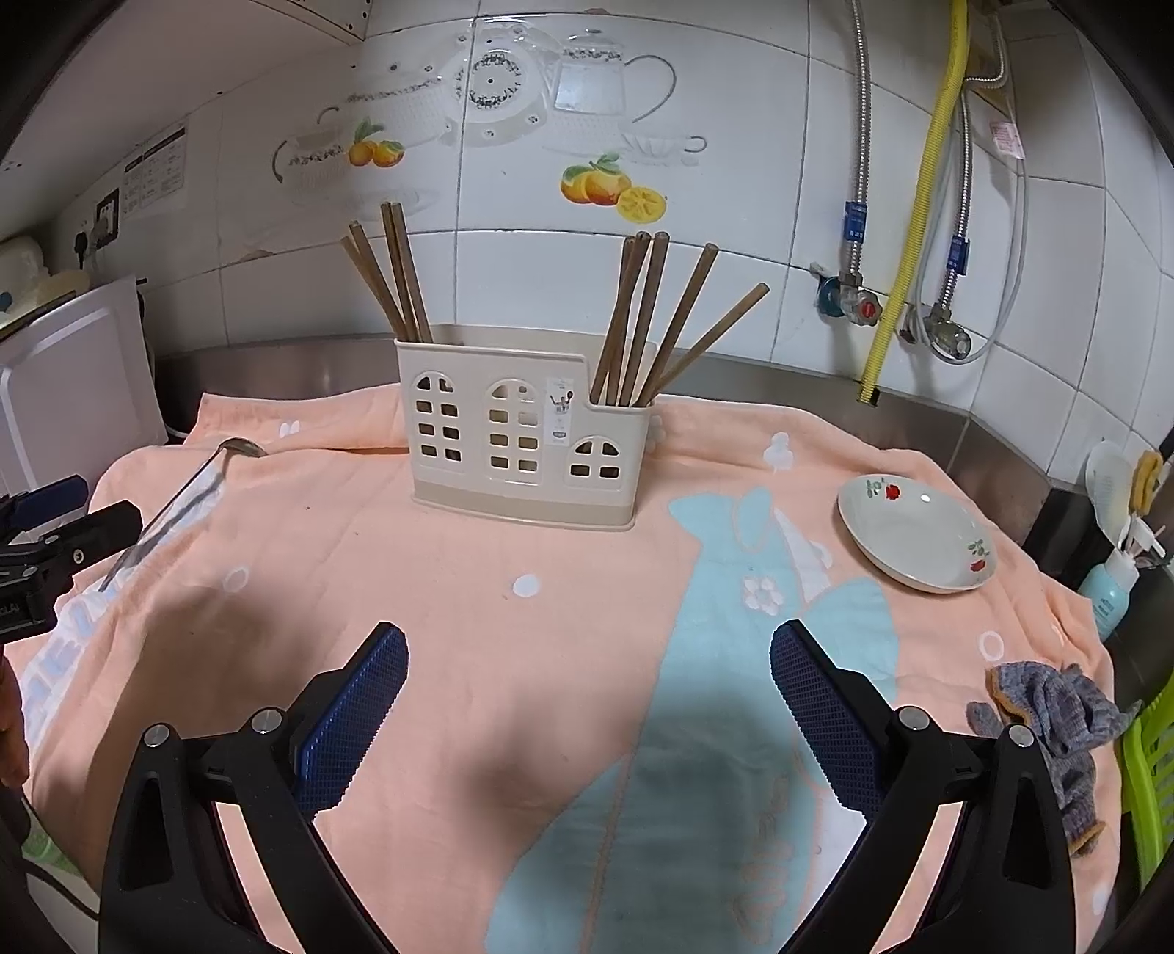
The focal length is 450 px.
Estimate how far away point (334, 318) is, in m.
0.416
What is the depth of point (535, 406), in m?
0.308
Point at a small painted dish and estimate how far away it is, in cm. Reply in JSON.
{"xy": [910, 528], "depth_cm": 38.0}
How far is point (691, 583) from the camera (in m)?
0.322
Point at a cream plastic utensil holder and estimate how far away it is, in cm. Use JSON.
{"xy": [507, 439], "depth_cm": 33.0}
